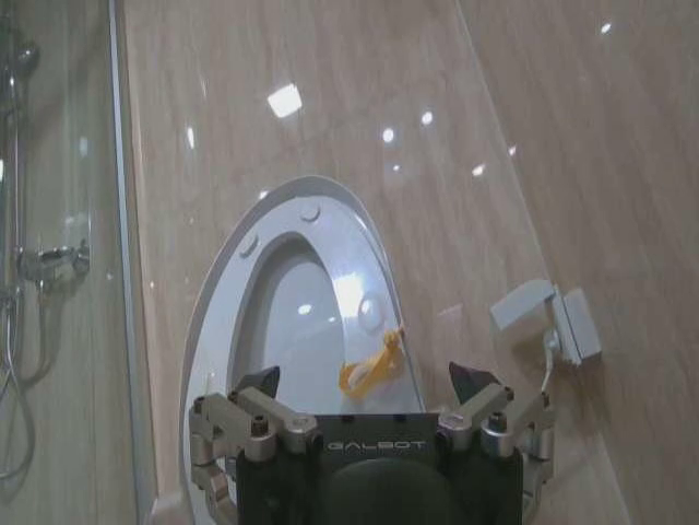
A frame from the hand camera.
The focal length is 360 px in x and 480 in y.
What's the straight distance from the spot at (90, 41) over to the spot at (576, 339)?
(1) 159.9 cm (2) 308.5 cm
1
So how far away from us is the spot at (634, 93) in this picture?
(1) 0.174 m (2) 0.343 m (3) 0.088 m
2
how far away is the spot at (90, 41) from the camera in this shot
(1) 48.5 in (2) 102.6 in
1
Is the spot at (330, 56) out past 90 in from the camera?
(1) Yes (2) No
2
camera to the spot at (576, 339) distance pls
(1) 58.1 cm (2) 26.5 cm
1
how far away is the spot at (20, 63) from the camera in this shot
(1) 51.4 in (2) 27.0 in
1
